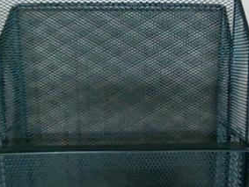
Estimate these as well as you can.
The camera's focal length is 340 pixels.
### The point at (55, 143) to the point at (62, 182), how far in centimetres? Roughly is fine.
5 cm

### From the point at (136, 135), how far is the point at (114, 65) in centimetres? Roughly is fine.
9 cm

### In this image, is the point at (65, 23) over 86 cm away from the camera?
no

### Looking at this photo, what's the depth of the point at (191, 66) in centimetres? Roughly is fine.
41 cm

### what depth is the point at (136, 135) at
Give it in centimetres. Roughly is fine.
42 cm

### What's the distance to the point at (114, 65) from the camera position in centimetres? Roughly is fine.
42 cm

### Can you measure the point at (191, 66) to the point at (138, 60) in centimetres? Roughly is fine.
6 cm

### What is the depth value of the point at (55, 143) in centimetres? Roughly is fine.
43 cm

